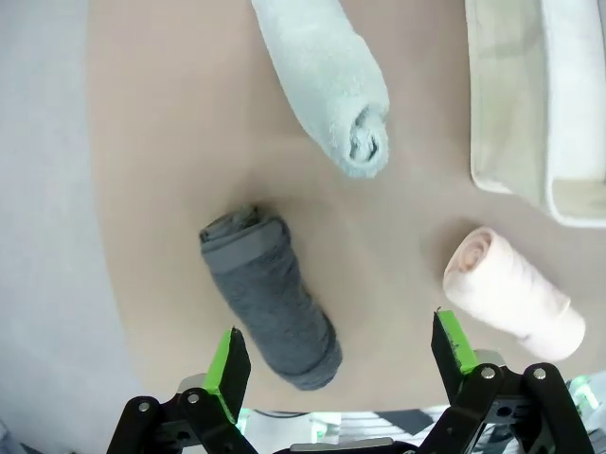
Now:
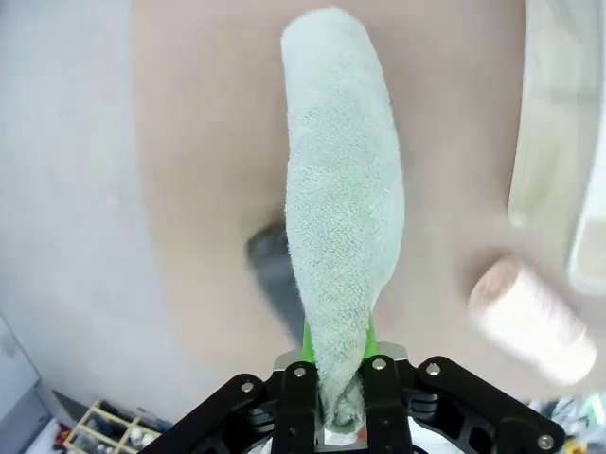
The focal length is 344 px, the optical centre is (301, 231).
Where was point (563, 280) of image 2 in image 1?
[538, 251]
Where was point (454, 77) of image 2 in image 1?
[401, 47]
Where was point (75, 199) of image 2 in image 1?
[28, 239]
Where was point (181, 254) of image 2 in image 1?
[129, 262]
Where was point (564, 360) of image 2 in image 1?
[556, 330]
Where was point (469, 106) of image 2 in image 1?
[418, 74]
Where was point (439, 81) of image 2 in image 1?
[386, 52]
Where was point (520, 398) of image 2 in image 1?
hidden
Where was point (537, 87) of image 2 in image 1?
[484, 48]
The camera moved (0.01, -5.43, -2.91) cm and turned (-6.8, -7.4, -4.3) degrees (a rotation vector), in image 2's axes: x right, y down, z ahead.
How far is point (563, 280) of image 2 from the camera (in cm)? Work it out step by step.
In image 1: (538, 251)
Lens distortion: too large to triangulate
Depth ≈ 33.7 cm
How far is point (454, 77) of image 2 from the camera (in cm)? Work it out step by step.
In image 1: (401, 47)
Lens distortion: too large to triangulate
Depth ≈ 27.9 cm
